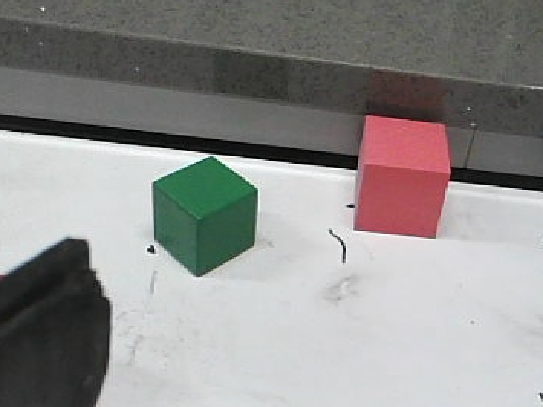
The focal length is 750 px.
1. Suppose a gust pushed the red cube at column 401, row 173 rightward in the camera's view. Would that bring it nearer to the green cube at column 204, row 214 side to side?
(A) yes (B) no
(B) no
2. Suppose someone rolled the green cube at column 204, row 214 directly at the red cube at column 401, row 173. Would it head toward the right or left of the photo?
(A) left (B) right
(B) right
